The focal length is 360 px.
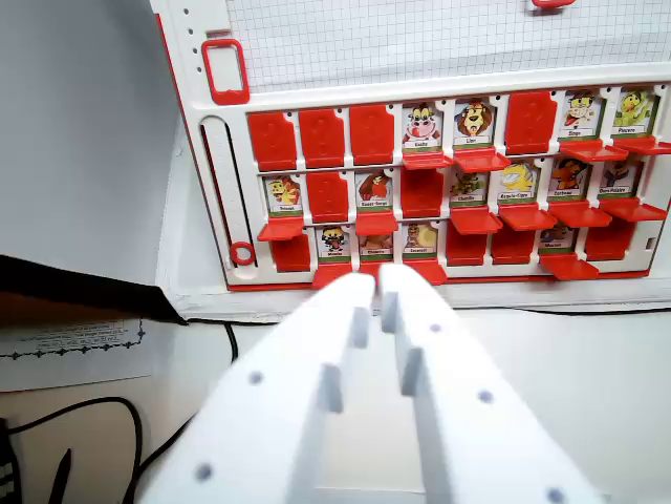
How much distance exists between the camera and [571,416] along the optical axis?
0.810 feet

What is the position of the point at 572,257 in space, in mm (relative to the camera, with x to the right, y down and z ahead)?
(166, 14, 257)

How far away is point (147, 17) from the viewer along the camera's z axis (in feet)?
1.066

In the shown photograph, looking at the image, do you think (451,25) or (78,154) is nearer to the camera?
(451,25)

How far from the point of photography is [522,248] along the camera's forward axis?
0.258 meters

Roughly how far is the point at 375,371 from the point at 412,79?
20.9 cm

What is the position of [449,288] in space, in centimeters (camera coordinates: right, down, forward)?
(8.6, 3.8, 27.8)

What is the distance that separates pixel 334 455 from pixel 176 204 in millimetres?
247

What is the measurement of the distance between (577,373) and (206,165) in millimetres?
298

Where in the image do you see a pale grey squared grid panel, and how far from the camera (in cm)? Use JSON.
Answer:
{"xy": [419, 37], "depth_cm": 20.9}

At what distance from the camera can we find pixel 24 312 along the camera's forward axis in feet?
1.042

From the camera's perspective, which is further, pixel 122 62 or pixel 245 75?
pixel 122 62

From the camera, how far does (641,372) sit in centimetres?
25.5

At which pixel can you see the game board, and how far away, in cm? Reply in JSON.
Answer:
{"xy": [440, 179], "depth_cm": 24.2}

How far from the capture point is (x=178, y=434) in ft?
0.883

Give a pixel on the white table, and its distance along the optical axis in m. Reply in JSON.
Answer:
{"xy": [587, 357], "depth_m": 0.263}

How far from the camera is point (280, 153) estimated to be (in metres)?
0.240

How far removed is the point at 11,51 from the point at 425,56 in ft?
0.747

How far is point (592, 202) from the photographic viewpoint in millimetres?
241

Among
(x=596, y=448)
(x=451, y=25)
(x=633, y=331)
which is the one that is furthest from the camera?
(x=633, y=331)
